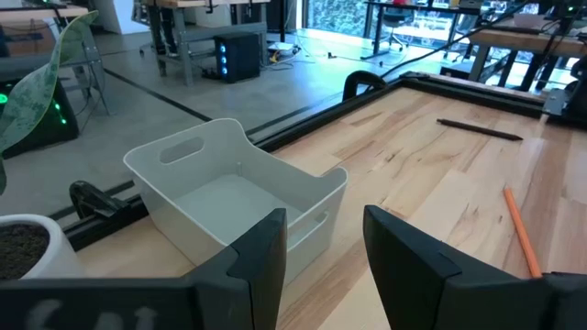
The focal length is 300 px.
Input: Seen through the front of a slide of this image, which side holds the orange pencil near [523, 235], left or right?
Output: right
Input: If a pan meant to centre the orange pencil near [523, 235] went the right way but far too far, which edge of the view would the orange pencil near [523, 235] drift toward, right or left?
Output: left
